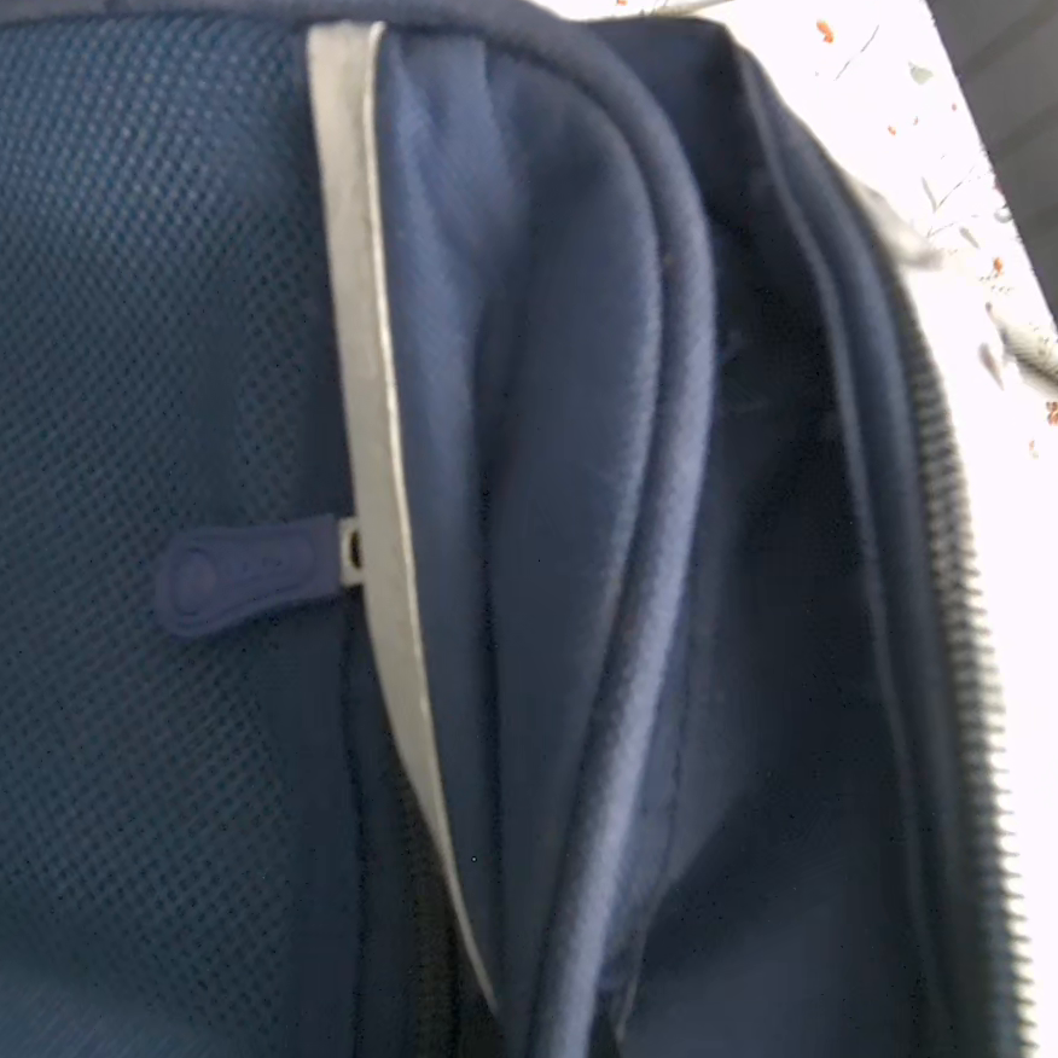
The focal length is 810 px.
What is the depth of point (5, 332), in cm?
11.5
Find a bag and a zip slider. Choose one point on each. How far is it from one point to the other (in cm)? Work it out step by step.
Bag: at (237, 744), depth ≈ 10.9 cm
Zip slider: at (237, 574), depth ≈ 10.6 cm
Gap across the image ≈ 2.1 cm
Depth gap = 10.9 − 10.6 = 0.3 cm
Straight-line distance = √(gap across the image² + depth gap²) = √(2.1² + 0.3²) = 2.1 cm
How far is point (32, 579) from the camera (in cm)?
11.4
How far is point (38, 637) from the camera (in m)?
0.114
